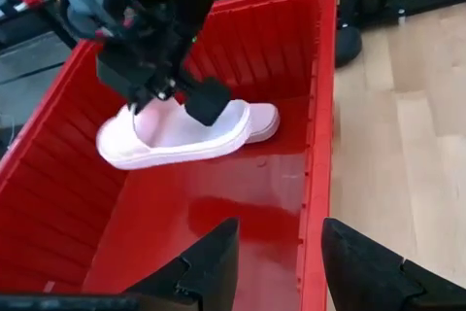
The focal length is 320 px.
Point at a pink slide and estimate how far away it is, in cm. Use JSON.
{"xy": [156, 138], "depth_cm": 43.1}
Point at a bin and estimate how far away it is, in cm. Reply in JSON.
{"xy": [74, 225], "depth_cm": 51.8}
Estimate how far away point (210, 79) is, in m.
0.370
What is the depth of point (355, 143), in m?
0.519
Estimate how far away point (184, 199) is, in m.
0.566
